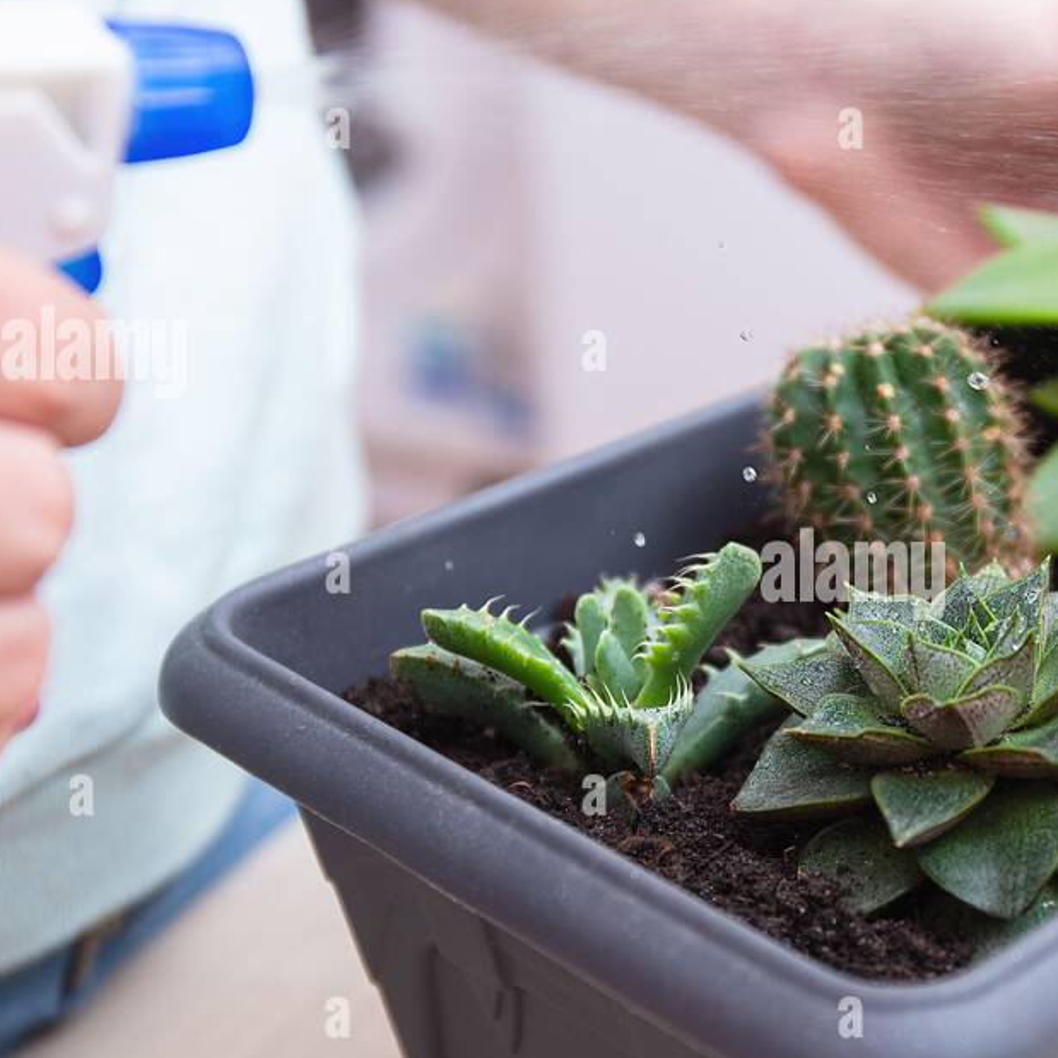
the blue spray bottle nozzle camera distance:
487mm
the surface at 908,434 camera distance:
569mm
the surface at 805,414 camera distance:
574mm
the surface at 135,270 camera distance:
614mm
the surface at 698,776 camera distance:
532mm
